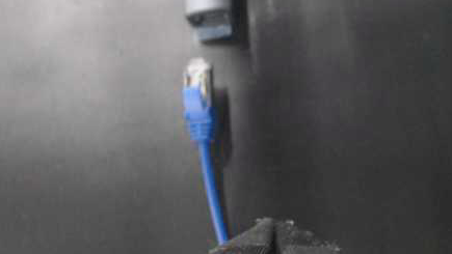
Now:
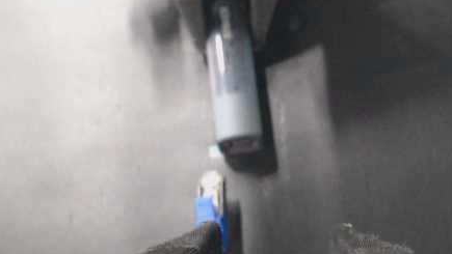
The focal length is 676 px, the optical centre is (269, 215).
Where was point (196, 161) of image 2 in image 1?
[180, 44]
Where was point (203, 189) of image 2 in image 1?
[190, 78]
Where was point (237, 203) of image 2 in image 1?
[224, 90]
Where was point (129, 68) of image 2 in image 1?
out of view
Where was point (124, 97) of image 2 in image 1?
out of view
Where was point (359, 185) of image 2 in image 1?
[347, 73]
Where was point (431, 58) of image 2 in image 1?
out of view
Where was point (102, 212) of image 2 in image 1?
[86, 97]
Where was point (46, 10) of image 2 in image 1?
out of view
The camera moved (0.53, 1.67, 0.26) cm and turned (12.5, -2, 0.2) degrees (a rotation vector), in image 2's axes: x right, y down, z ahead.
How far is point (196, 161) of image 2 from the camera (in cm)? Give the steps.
Match in image 1: (180, 44)
Lens distortion: small
With the camera's turn undone = (180, 44) rotated by (-12.5, 2, -0.2) degrees = (206, 196)
Disparity in y = 196 - 161 = 35 px
Pixels from centre = 196 - 215 = -19 px
Depth = (focal length * move down - pixels from centre * move ahead) / disparity = (676 * 1.67 - (-19) * 0.26) / 35 = (1128.92 - (-4.94)) / 35 = 1133.86 / 35 = 32.4 cm
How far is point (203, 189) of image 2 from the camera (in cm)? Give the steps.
Match in image 1: (190, 78)
Lens distortion: small
With the camera's turn undone = (190, 78) rotated by (-12.5, 2, -0.2) degrees = (215, 228)
Disparity in y = 228 - 189 = 39 px
Pixels from centre = 228 - 215 = 13 px
Depth = (focal length * move down - pixels from centre * move ahead) / disparity = (676 * 1.67 - 13 * 0.26) / 39 = (1128.92 - 3.38) / 39 = 1125.54 / 39 = 28.9 cm
